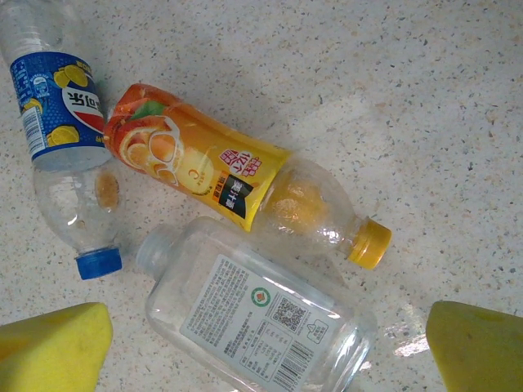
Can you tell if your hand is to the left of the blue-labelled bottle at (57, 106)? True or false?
false
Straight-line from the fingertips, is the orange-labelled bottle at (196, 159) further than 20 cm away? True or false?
false
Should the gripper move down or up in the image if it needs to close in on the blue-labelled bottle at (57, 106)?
up
